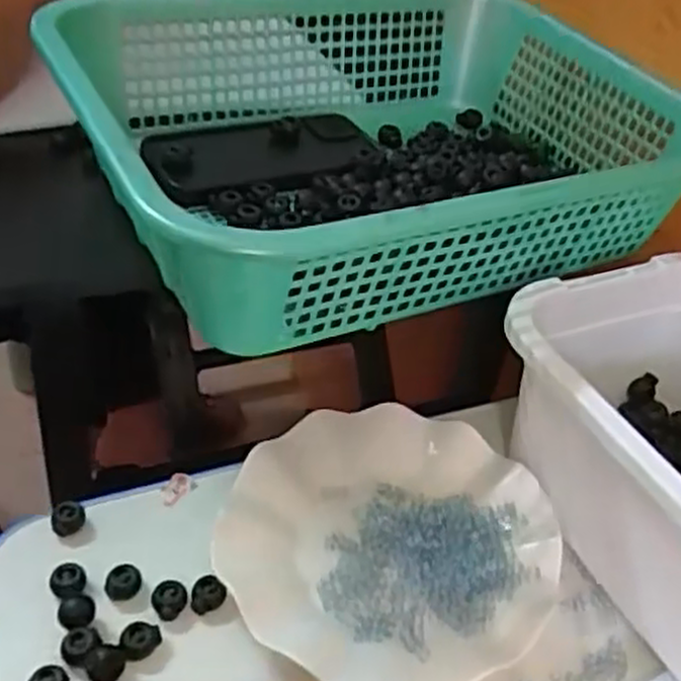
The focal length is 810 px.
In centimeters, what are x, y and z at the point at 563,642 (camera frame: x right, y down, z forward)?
(12.0, 16.3, 43.9)

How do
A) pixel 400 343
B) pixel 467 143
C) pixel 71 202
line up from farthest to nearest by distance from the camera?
pixel 400 343 → pixel 467 143 → pixel 71 202

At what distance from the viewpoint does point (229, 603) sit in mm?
430

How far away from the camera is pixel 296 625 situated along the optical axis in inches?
16.33

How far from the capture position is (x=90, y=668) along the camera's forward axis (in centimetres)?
39.2

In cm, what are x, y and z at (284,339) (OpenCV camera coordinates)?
(-2.9, -0.1, 42.9)

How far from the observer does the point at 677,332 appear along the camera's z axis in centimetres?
54.1

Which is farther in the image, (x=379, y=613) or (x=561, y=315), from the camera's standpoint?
(x=561, y=315)

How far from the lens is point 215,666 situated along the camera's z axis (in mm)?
410

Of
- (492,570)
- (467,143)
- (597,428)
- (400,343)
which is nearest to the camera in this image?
(597,428)

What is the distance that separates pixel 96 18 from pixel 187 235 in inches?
10.51

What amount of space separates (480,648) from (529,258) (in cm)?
22.0

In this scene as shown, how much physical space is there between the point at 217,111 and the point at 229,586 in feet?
1.172

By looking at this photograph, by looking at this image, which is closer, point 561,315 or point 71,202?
point 561,315

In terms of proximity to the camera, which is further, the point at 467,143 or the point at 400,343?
the point at 400,343

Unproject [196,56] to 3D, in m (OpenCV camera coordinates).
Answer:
(-0.102, -0.202, 0.572)

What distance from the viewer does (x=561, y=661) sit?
430 millimetres

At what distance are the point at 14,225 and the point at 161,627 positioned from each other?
262 millimetres

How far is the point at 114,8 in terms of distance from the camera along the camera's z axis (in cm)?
52.7

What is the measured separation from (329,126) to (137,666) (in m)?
0.397

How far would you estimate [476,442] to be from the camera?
0.511 meters

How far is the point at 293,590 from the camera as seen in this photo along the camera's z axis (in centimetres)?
43.7

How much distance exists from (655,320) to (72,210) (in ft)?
1.294
